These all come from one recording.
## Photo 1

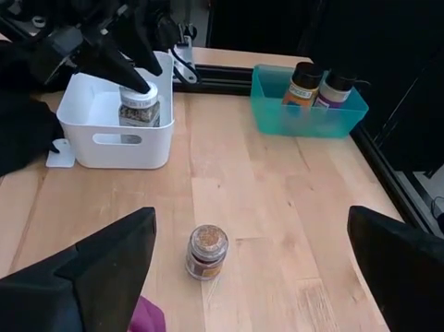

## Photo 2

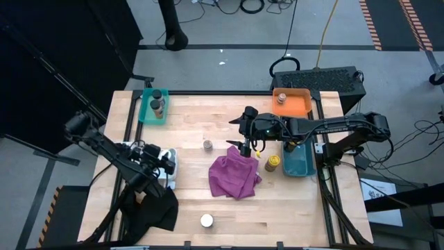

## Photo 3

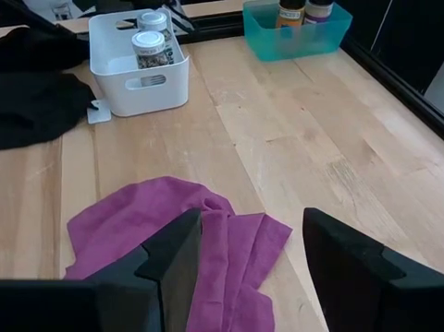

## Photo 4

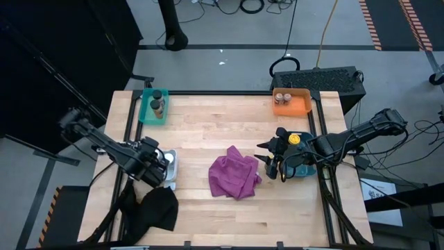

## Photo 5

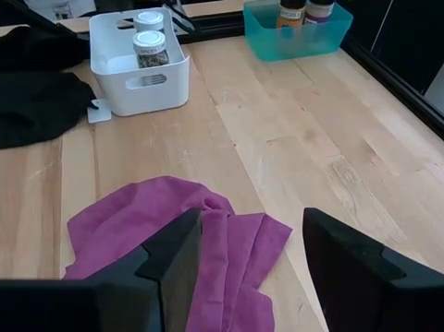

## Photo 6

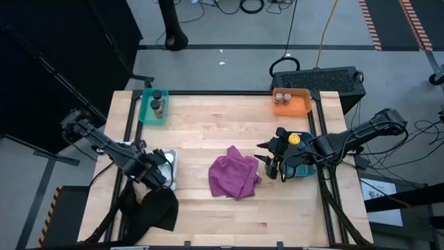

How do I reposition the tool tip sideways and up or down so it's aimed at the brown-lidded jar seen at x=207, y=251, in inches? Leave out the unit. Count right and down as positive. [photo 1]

(-1.1, 4.8)

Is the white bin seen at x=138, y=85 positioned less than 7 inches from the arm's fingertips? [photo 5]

no

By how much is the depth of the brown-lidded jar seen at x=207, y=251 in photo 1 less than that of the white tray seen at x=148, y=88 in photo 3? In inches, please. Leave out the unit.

5.9

